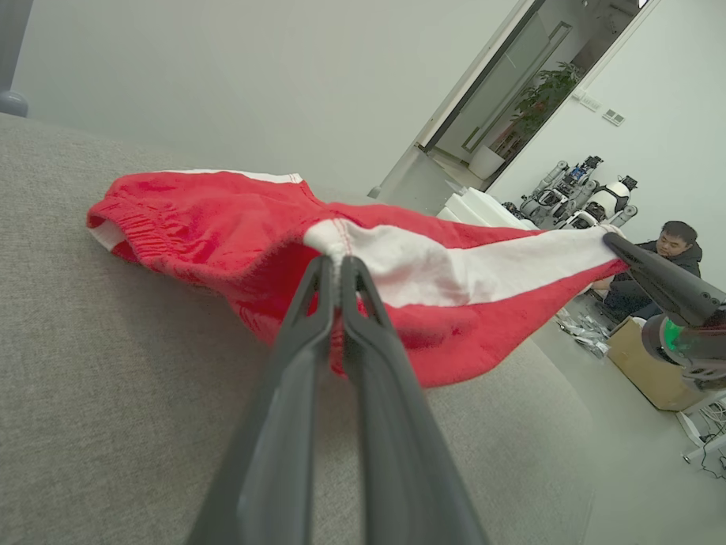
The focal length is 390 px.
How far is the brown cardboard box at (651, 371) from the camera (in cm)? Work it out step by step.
Real span ≈ 60.6 cm
Edges: (614, 332), (686, 407)
Span in the image = √((686 − 614)² + (407 − 332)²) = 104 px
Depth = focal length × real span / span in the image = 390 × 60.6 / 104 = 227.2 cm
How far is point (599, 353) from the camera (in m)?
2.148
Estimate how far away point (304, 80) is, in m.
0.791
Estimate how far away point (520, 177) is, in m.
3.774
